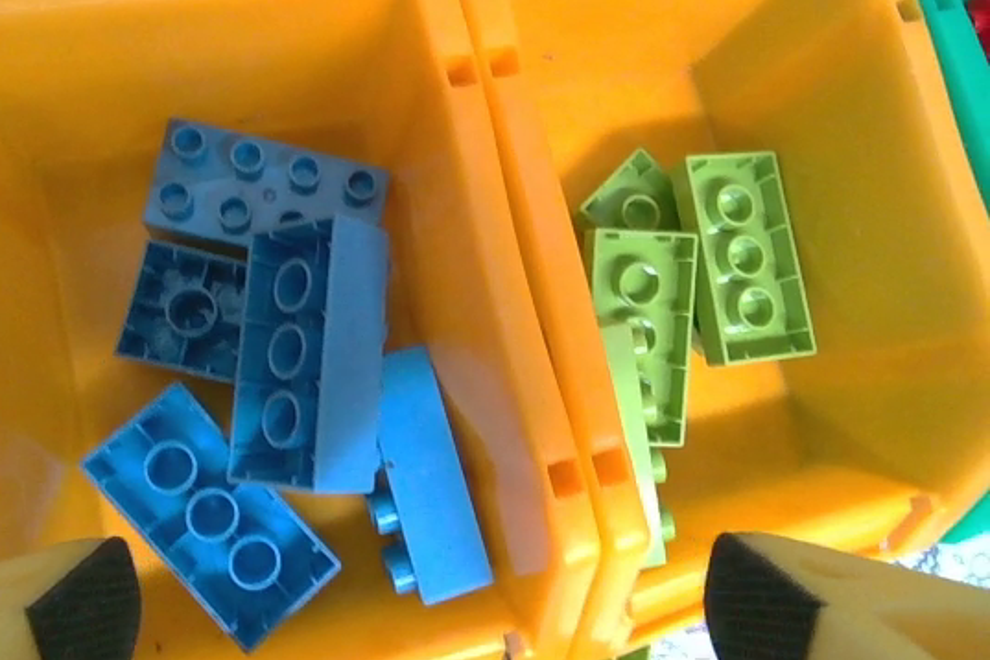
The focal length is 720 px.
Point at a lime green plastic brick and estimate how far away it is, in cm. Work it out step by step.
Location: (751, 292)
Opposite edges: (726, 156), (760, 357)
Apparent span = √((760 − 726)² + (357 − 156)²) = 204 px
Actual span ≈ 6.3 cm
Depth = focal length × actual span / apparent span = 720 × 6.3 / 204 = 22.2 cm
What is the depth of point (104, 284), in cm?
20.6
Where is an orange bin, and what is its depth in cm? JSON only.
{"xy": [21, 93], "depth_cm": 16.3}
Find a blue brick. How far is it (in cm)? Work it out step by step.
Location: (235, 544)
Opposite edges: (129, 422), (295, 611)
Apparent span = √((295 − 129)² + (611 − 422)²) = 252 px
Actual span ≈ 6.3 cm
Depth = focal length × actual span / apparent span = 720 × 6.3 / 252 = 18.0 cm
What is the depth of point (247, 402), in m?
0.177
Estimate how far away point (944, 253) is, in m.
0.179
